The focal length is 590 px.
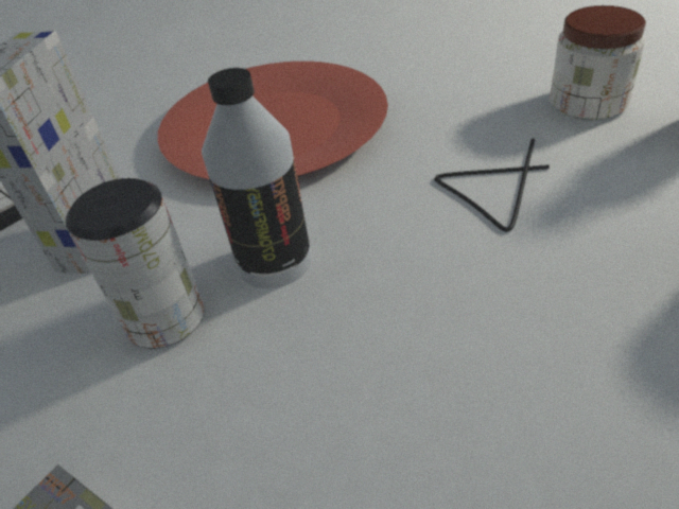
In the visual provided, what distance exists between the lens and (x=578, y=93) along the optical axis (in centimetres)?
61.8

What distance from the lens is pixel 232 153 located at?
1.370ft

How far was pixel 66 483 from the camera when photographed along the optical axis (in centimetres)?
36.4

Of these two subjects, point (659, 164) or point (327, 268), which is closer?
point (327, 268)

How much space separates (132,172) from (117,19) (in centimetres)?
49.5

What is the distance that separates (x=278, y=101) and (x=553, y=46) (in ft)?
1.194

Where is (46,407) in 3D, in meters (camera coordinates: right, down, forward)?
(-0.215, 0.113, 0.437)

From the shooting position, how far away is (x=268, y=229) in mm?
460

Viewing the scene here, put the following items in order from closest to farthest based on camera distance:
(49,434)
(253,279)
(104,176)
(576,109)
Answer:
(49,434), (253,279), (104,176), (576,109)

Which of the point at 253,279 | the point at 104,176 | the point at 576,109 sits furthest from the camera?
the point at 576,109

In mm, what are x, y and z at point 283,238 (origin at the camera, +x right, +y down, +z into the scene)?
(-44, -13, 471)

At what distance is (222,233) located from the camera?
0.563m

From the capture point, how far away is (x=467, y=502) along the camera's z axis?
35.4cm

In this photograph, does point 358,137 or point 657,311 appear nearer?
point 657,311

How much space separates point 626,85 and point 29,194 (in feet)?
1.881

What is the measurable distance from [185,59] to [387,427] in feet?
2.181

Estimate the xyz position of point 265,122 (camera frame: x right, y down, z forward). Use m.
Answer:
(-0.052, -0.094, 0.423)

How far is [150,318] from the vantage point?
0.439 m

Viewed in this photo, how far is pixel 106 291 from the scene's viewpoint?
42.4 centimetres

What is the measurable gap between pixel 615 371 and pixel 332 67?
0.512m

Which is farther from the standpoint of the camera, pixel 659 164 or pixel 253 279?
pixel 659 164

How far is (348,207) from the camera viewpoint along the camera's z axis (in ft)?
1.876

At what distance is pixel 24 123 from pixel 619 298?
0.471m
